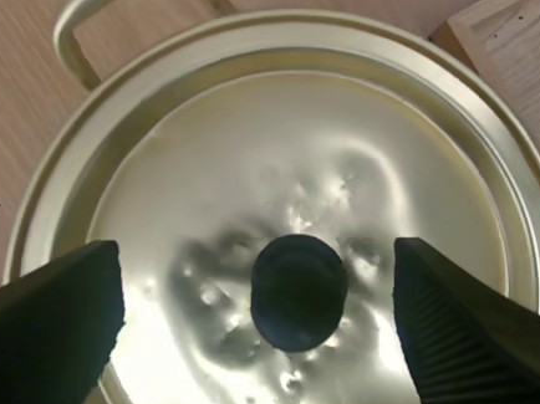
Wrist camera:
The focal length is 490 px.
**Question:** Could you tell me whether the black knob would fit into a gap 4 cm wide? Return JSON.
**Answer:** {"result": true}

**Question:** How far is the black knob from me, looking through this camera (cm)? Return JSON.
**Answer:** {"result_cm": 12.3}

